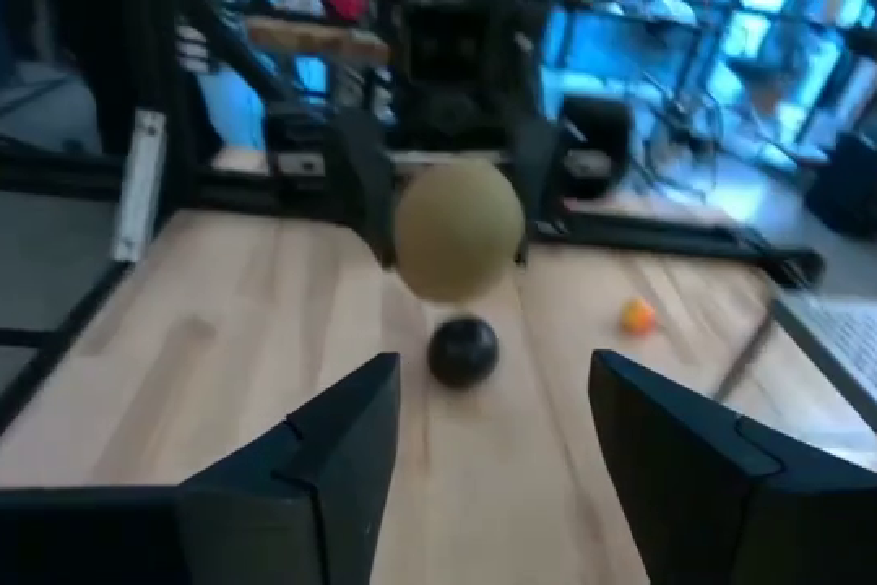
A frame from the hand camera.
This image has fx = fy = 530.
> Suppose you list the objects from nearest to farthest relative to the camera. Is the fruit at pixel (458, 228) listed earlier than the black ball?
yes
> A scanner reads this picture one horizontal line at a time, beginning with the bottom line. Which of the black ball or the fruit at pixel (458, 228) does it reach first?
the black ball
